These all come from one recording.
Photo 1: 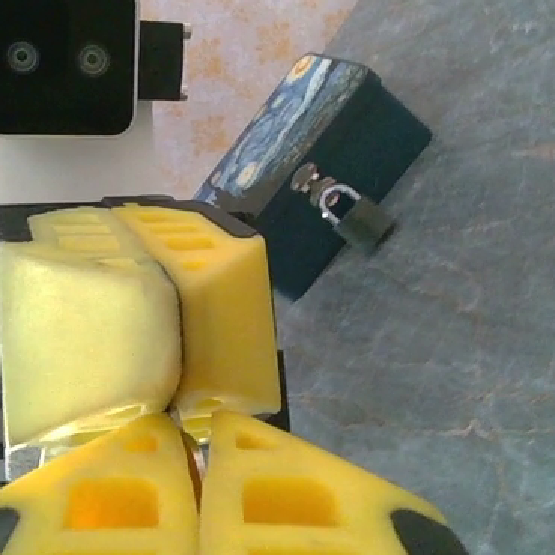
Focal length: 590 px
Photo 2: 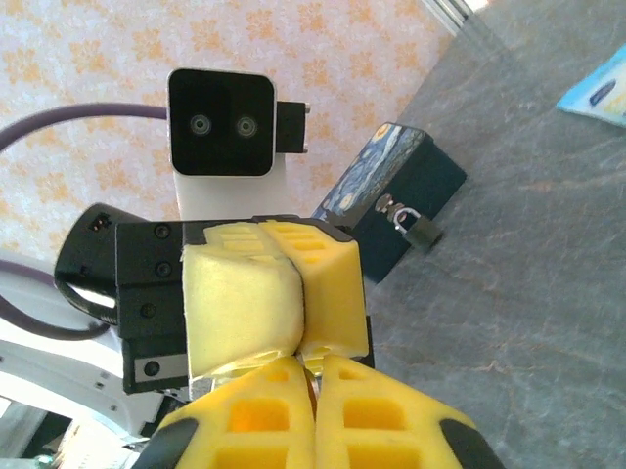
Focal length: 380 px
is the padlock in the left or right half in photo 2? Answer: right
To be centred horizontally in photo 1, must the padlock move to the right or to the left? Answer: left
